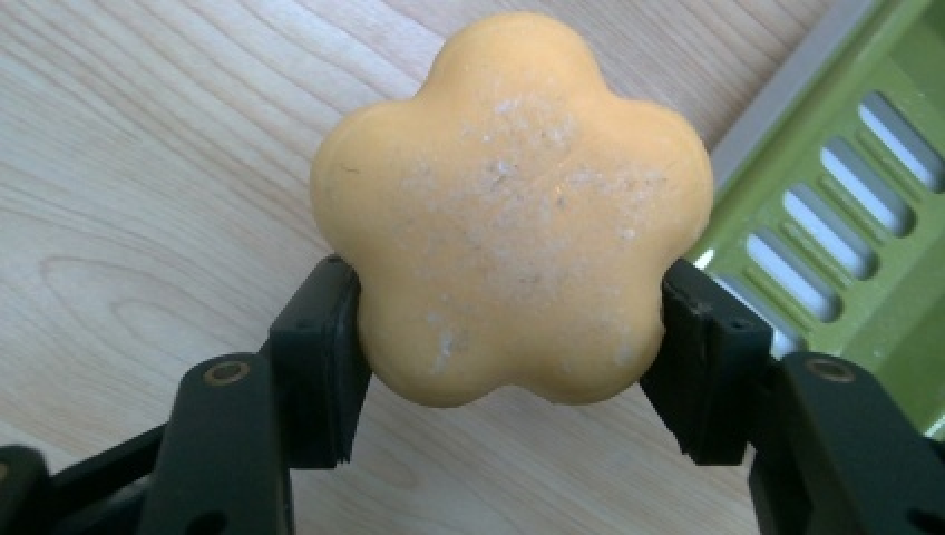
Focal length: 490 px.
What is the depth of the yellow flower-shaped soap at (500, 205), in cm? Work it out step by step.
Real size ~ 5.5 cm
Opposite edges: (416, 94), (634, 382)
Size in the image = sqrt((634 - 416)**2 + (382 - 94)**2) = 361 px
Distance from the camera = focal length * real size / size in the image = 490 * 5.5 / 361 = 7.5 cm
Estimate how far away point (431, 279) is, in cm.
7.1
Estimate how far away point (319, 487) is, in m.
0.152
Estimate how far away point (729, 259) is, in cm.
14.9
